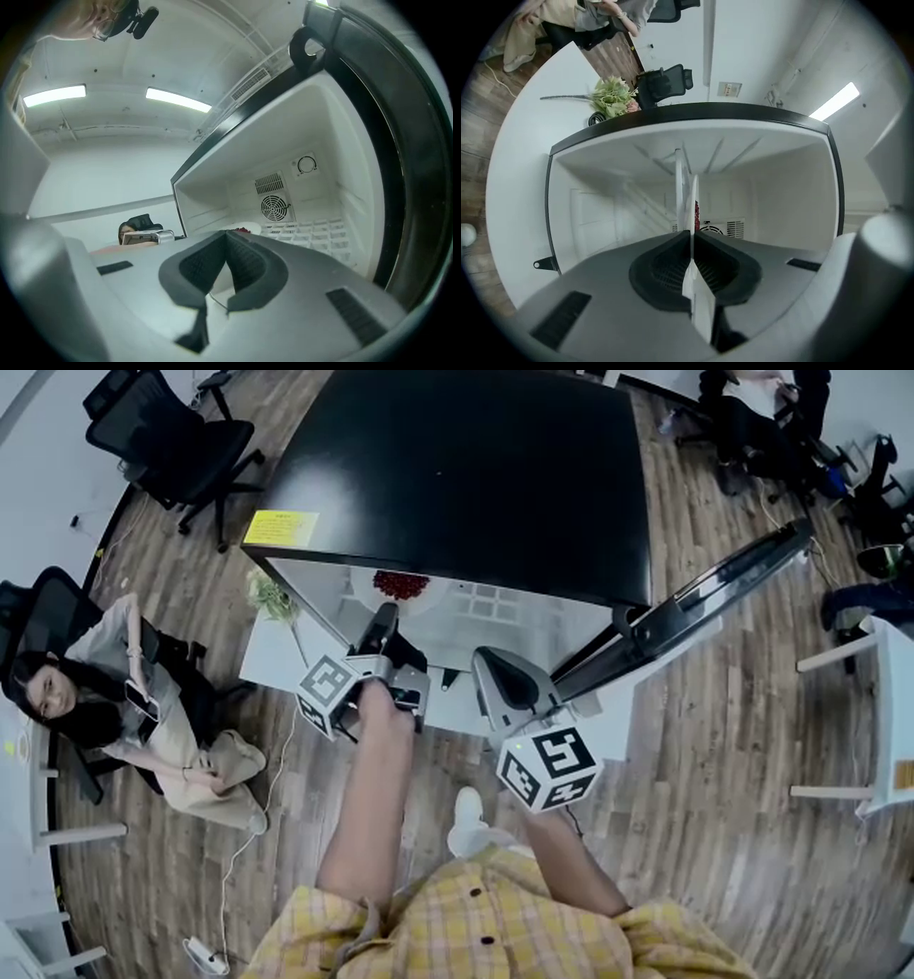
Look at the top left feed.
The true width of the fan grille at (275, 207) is 8 cm.
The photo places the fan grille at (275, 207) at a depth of 28 cm.
